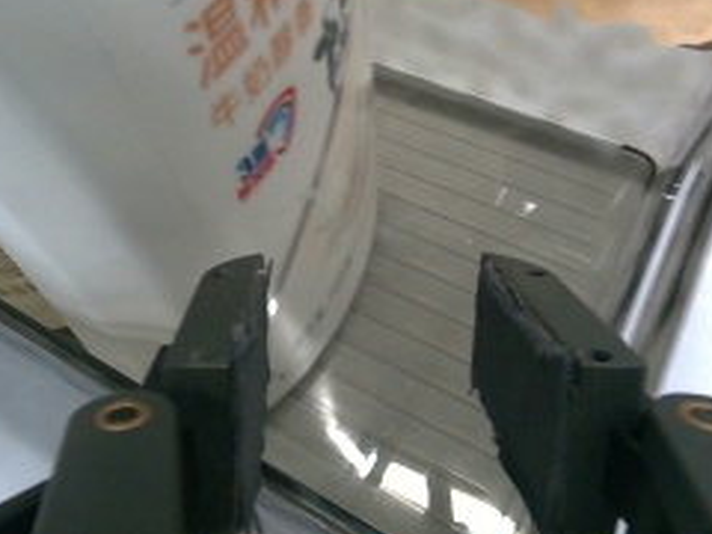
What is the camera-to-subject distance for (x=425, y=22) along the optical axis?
21.0 cm

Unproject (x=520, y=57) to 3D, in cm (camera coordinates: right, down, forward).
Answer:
(5.1, -6.5, 20.4)

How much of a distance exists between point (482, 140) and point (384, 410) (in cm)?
9.7

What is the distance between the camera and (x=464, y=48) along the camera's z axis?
212 millimetres

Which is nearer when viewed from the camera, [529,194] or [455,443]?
[455,443]

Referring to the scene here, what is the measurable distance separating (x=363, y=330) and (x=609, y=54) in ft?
0.35

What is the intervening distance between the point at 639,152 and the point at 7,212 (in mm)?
185

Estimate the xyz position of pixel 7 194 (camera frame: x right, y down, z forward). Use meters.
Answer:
(-0.045, -0.009, 0.080)

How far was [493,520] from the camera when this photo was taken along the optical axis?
16.0cm

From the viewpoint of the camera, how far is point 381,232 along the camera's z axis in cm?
20.1

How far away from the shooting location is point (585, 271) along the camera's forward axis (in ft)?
0.63

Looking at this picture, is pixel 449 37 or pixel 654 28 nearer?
pixel 654 28

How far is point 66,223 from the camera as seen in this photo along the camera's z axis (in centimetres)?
8.6

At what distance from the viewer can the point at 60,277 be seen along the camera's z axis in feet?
0.32

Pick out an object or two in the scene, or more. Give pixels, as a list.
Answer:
- white bottle (57, 105)

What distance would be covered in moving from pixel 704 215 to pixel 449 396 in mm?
83

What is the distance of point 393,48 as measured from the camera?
0.23m

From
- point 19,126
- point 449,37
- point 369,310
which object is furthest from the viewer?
point 449,37
